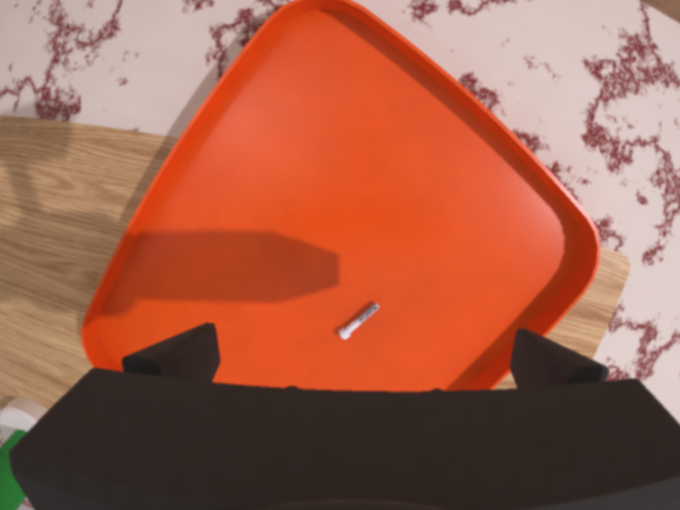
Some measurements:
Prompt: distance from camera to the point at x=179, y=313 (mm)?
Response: 238 mm

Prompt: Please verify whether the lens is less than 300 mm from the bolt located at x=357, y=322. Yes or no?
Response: Yes

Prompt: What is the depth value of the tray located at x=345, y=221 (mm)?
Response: 218 mm

